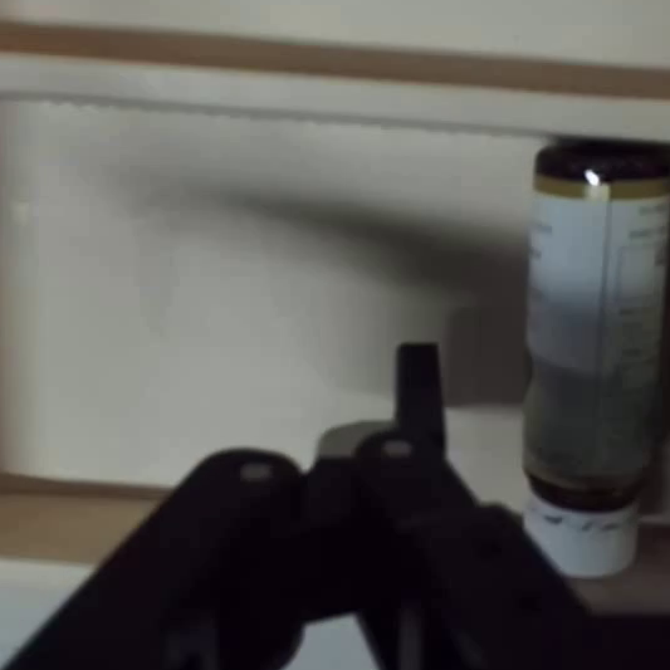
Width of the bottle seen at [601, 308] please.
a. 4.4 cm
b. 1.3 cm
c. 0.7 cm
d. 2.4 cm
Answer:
d.
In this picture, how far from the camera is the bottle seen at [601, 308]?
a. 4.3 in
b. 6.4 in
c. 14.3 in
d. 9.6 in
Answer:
b.
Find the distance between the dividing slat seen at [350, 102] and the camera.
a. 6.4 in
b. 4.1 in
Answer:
a.
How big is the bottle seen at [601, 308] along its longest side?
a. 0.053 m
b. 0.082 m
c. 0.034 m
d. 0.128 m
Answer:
b.
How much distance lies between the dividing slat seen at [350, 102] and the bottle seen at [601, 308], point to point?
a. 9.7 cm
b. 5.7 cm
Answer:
b.
